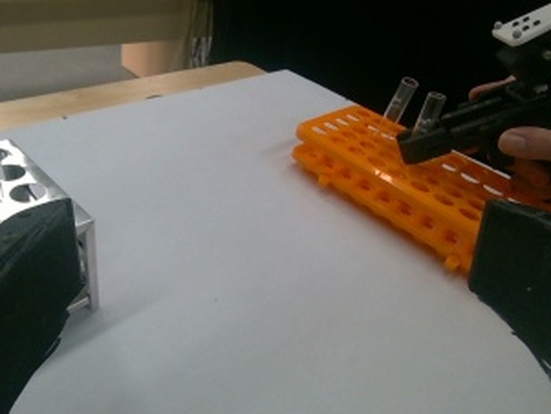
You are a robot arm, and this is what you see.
Between pixel [156, 98] and pixel [257, 211], the object deeper in the scene is pixel [156, 98].
Of pixel [280, 187] and pixel [125, 242], nearest the camera position is pixel [125, 242].
From the viewpoint of this photo, pixel [480, 90] is 39 cm away.
Pixel [257, 211] and pixel [480, 90] are 24 cm apart.
Going straight from pixel [335, 52] to pixel [229, 136] covers 99 cm.
Depth-wise, of pixel [229, 136] and pixel [335, 52], the nearer is pixel [229, 136].
